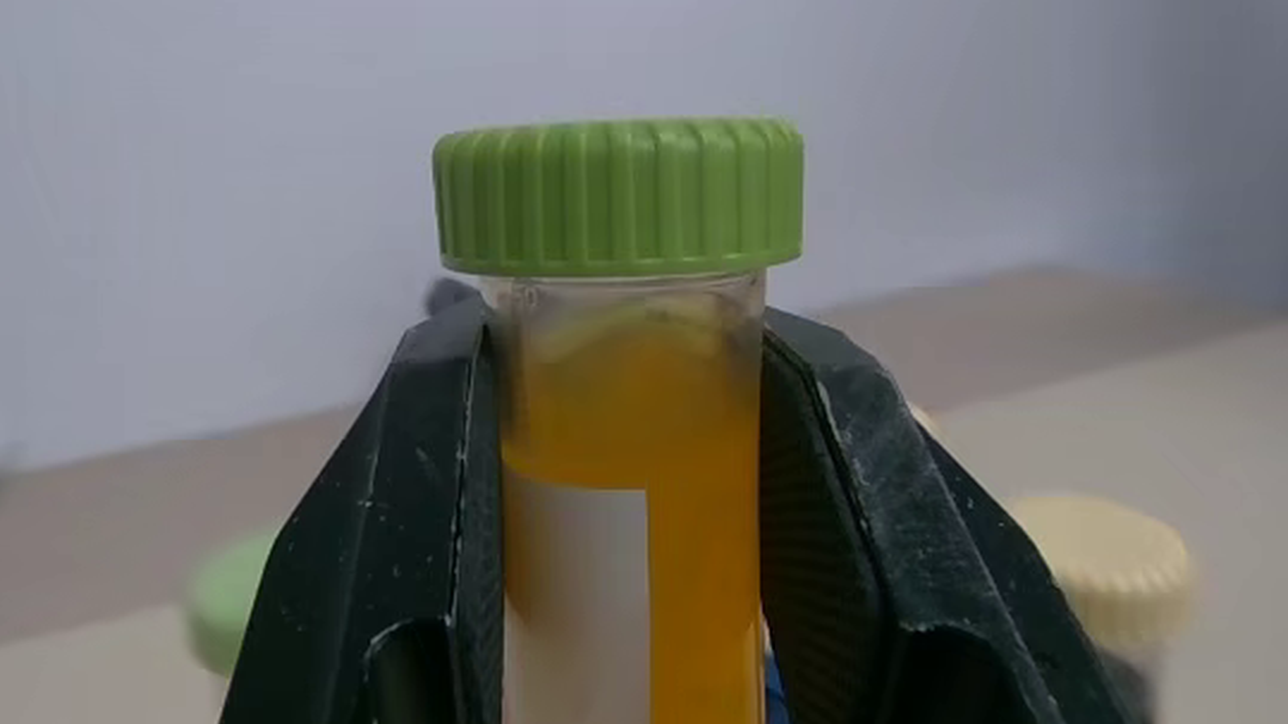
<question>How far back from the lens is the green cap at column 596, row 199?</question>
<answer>around 73 millimeters</answer>
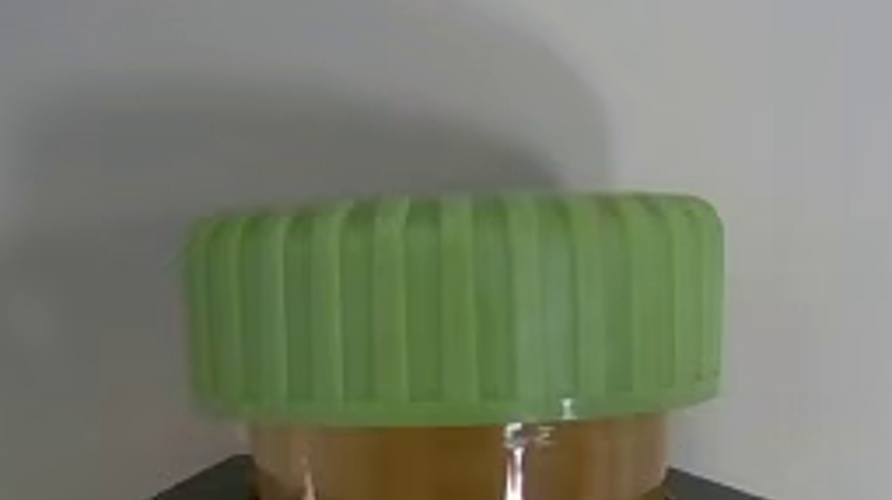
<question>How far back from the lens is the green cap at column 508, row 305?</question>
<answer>around 76 millimeters</answer>
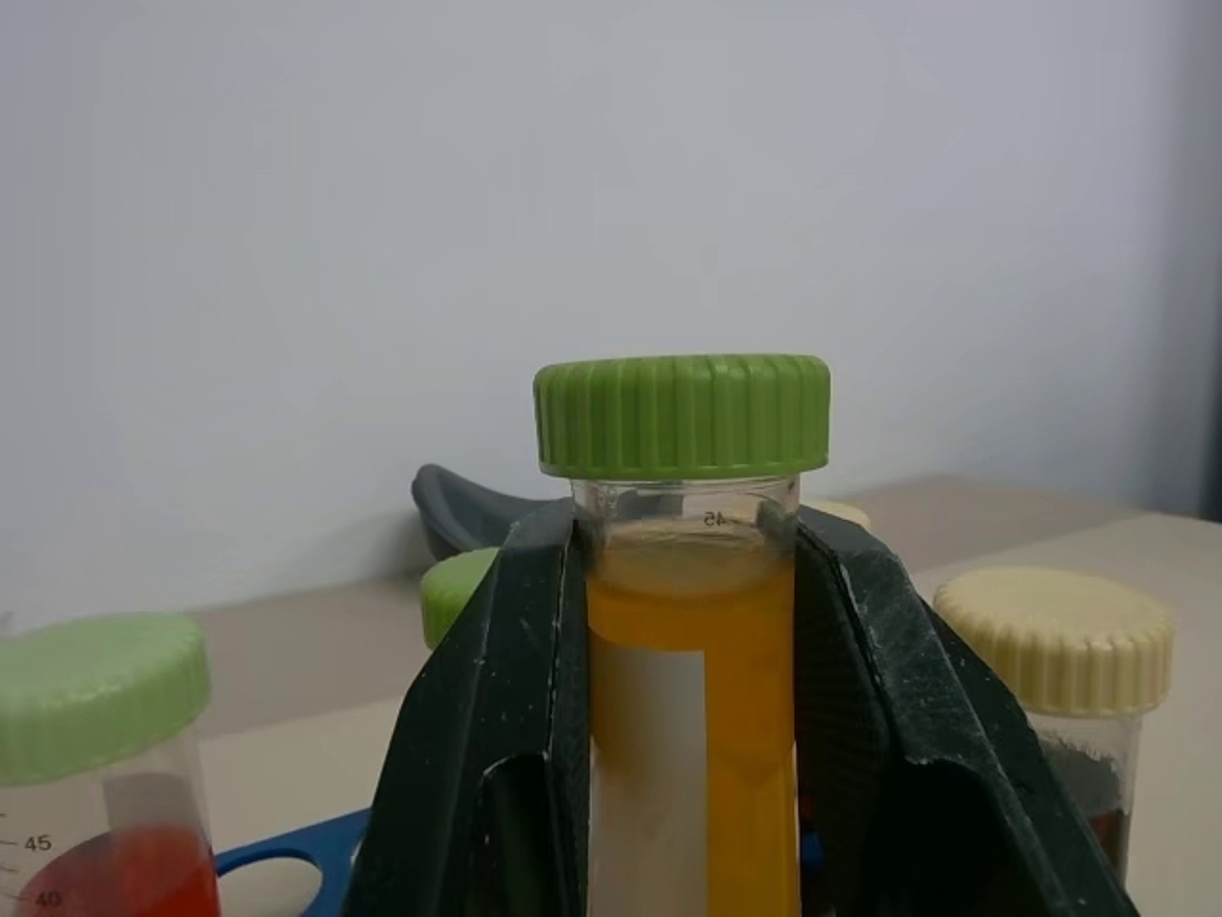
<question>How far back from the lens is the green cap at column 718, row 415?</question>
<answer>around 72 millimeters</answer>
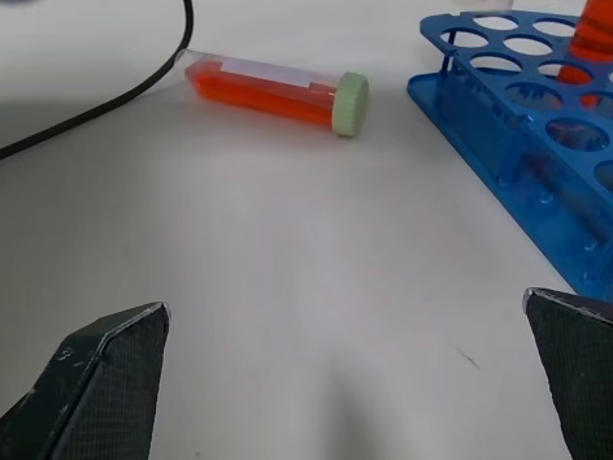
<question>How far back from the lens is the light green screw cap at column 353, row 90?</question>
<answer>around 275 millimeters</answer>
